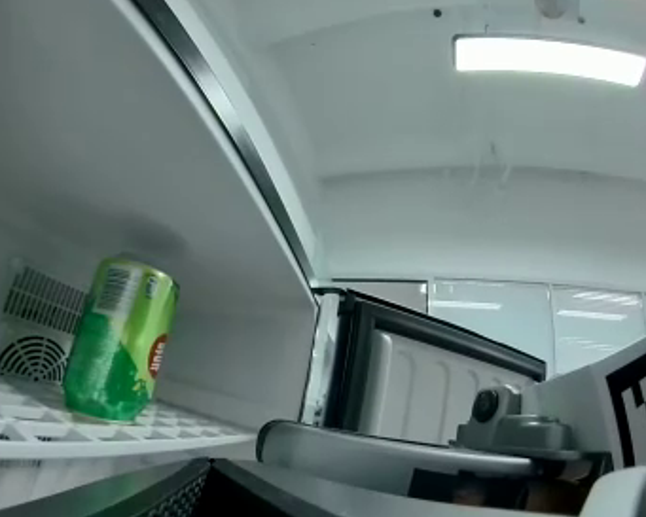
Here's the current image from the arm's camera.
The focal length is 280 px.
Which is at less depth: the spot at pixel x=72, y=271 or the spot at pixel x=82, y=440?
spot at pixel x=82, y=440
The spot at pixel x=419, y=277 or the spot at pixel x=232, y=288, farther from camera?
spot at pixel x=419, y=277
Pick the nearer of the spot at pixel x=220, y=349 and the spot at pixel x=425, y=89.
spot at pixel x=220, y=349
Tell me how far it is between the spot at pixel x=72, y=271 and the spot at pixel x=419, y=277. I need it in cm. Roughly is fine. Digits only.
257
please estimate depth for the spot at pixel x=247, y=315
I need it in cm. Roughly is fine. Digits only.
33
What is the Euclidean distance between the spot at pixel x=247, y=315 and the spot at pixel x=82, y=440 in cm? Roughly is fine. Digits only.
25
